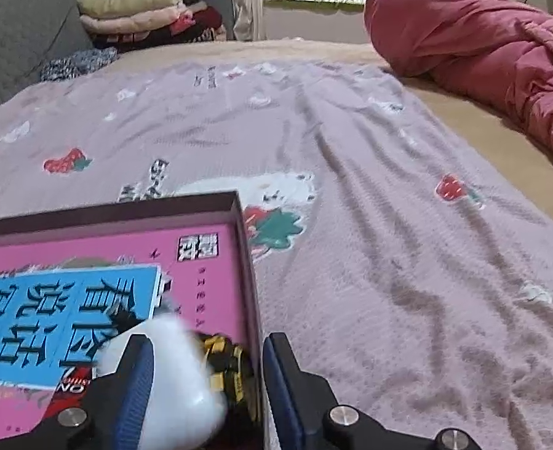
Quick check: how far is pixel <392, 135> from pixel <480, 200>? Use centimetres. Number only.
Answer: 18.1
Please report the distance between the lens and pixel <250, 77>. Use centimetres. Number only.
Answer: 76.4
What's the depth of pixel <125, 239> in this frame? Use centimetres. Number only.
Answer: 29.8
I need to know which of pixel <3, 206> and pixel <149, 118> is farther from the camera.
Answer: pixel <149, 118>
